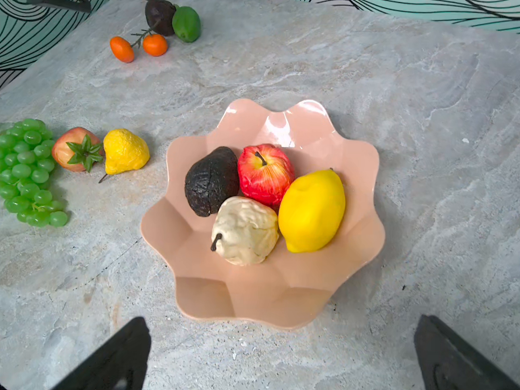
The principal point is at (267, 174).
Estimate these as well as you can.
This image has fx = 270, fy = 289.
Give the red apple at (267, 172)'s coordinates in the camera frame, in metres, with axes x right, y down, z forward.
=> (-0.015, -0.003, 0.286)
Find x, y, z, in metres, such that the dark avocado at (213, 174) is at the fingertip point plus (x, y, z) along the camera axes x right, y down, z forward.
=> (-0.071, -0.052, 0.192)
